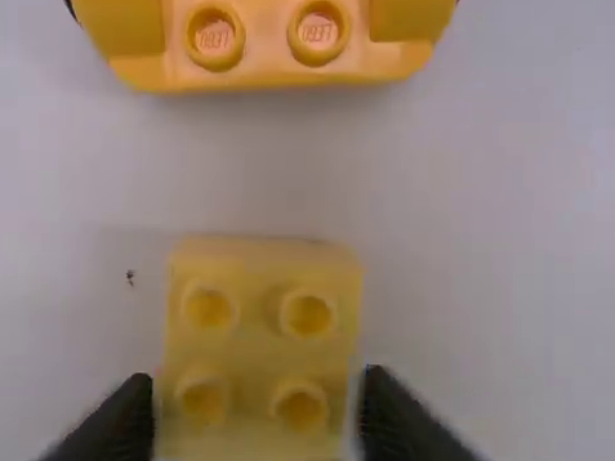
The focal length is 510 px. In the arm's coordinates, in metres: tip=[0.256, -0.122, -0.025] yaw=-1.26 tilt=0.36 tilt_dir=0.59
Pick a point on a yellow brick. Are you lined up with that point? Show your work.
Yellow brick: pixel (264, 353)
Where the gripper would land: (258, 398)
Offset right in the picture ≈ 0.002 m
Offset up in the picture ≈ 0.013 m
Picture right, in the arm's axes = (cos(yaw), sin(yaw)) = (cos(-1.26), sin(-1.26)) = (0.306, -0.952)
Picture up, in the arm's axes = (-sin(yaw), cos(yaw)) = (0.952, 0.306)
Move = offset right × picture right + offset up × picture up = 0.002 × (0.306, -0.952) + 0.013 × (0.952, 0.306) = (0.013, 0.002) m
Target = tip + move = (0.256, -0.122) + (0.013, 0.002) = (0.269, -0.120) m
Length of the move = √(0.013² + 0.002²) = 0.013 m
Lined up (within 0.02 m)? 0.013 < 0.02, so yes
